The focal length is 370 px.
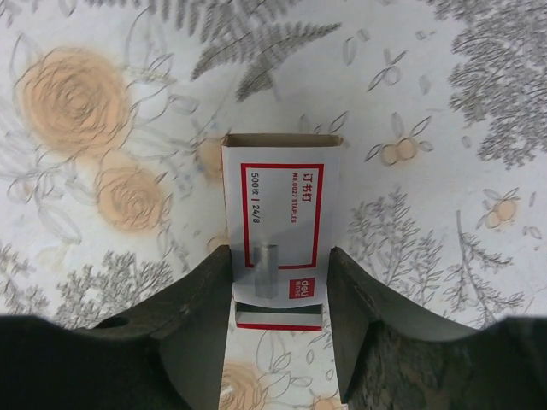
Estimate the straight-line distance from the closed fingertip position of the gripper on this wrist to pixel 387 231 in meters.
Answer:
0.054

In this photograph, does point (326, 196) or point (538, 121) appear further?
point (538, 121)

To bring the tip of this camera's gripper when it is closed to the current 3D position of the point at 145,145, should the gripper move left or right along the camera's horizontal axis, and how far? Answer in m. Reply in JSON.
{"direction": "left", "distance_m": 0.053}

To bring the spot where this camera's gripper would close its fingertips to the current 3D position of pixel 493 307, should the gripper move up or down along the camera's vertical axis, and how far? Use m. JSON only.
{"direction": "down", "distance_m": 0.032}

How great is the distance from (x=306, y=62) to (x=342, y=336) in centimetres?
10.3

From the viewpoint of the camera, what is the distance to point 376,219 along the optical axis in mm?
166

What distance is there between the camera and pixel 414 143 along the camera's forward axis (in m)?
0.159

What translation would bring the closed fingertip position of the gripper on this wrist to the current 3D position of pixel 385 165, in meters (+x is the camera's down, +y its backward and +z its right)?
(-0.037, -0.011, 0.046)

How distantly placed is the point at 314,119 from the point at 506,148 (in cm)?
9.0

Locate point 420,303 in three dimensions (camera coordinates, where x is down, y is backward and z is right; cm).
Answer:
(4.9, -17.9, 7.2)

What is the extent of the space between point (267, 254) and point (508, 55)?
13.3 centimetres

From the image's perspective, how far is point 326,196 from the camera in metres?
0.125

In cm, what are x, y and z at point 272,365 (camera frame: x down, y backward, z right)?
(7.8, -17.8, -0.1)

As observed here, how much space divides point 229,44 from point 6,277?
0.131 meters

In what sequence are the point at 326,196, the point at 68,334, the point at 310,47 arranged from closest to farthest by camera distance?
the point at 68,334, the point at 326,196, the point at 310,47

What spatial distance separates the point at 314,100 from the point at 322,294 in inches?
3.08

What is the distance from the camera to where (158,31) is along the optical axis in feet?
0.453

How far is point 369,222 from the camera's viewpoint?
6.53 inches

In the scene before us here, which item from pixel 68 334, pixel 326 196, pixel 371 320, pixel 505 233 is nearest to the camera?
pixel 68 334

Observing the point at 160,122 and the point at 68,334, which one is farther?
the point at 160,122

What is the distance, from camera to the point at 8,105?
0.139 metres

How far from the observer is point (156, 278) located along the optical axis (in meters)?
0.161

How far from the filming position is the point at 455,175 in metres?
0.165

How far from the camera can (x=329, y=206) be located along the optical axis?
12.7cm

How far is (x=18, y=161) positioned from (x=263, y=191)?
9.8cm

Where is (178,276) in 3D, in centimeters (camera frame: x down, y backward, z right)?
(3.1, -16.2, -4.2)

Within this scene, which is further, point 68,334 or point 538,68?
point 538,68
